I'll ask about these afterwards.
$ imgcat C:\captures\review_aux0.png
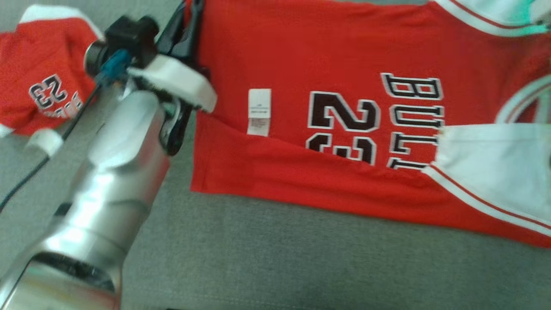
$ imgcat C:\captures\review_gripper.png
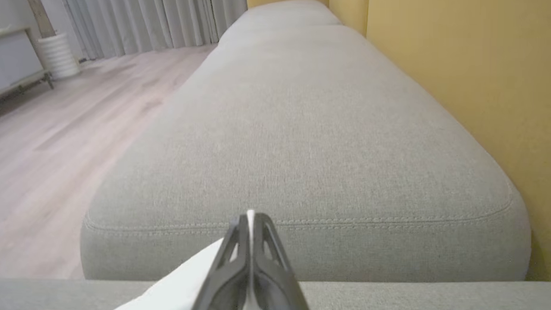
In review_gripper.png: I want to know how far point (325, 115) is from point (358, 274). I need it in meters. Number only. 0.245
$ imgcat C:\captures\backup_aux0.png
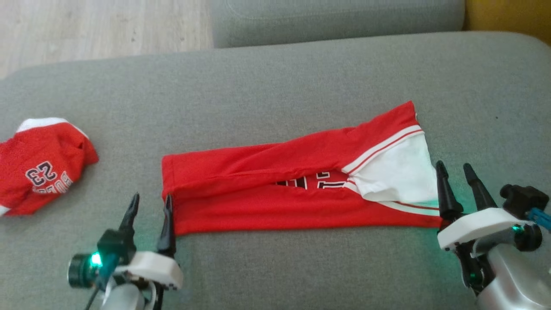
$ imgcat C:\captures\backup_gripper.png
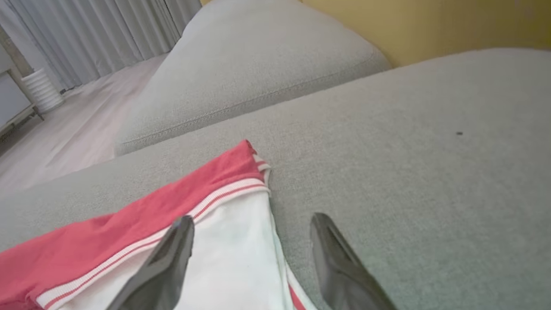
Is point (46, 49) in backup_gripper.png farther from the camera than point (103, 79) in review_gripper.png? yep
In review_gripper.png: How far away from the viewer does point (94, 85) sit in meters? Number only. 2.342
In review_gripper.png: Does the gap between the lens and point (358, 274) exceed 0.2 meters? yep
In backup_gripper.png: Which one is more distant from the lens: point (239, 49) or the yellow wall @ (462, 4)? point (239, 49)
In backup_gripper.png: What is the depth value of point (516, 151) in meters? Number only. 0.200
